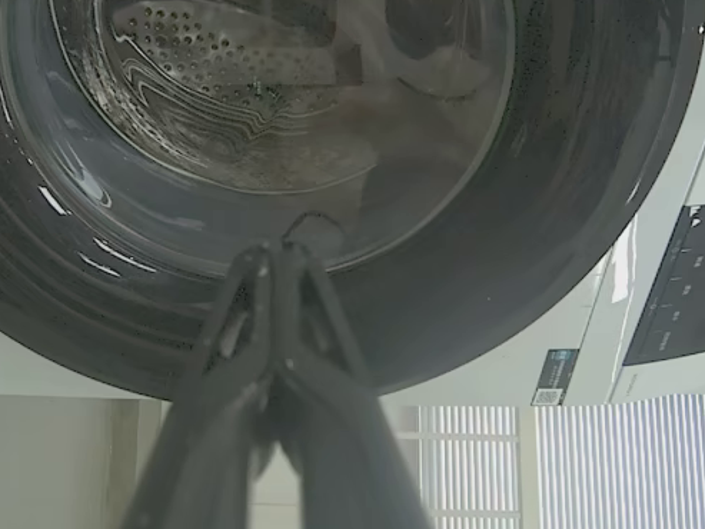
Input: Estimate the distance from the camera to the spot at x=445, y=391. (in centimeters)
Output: ~59.7 centimetres
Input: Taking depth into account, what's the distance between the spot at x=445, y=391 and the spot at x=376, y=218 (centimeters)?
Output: ~18.4 centimetres
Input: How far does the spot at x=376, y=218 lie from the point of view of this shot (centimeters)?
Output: ~48.9 centimetres
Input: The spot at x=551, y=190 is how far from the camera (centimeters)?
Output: ~43.8 centimetres
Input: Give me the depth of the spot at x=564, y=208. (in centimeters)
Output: ~43.9 centimetres
